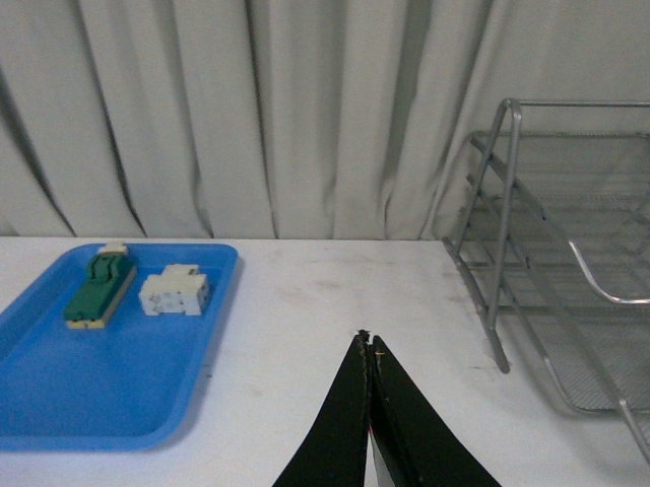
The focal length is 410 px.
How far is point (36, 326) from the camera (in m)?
0.501
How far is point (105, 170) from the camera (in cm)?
59.4
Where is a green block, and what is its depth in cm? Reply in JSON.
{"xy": [100, 288], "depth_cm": 51.6}
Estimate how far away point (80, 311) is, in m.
0.482
